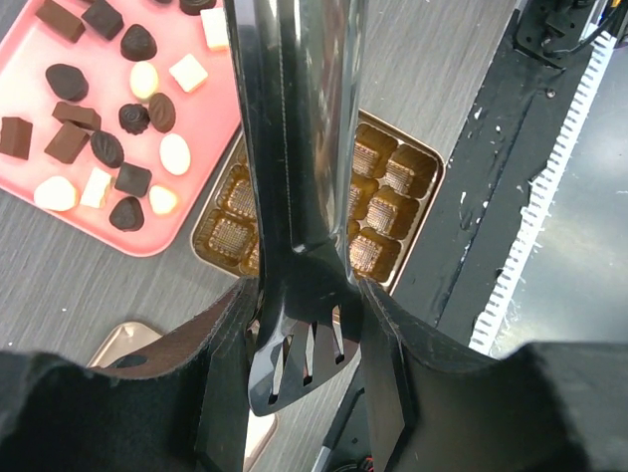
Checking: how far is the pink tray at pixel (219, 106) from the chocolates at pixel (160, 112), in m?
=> 0.056 meters
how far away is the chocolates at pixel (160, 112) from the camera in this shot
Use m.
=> About 0.373 meters.
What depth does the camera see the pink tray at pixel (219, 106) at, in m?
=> 0.388 meters from the camera.
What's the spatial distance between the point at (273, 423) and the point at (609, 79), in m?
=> Roughly 0.538 meters in a straight line.
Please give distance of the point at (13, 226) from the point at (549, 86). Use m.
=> Around 0.577 meters.
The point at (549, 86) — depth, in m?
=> About 0.438 meters.
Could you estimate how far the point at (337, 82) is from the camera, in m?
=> About 0.086 meters.
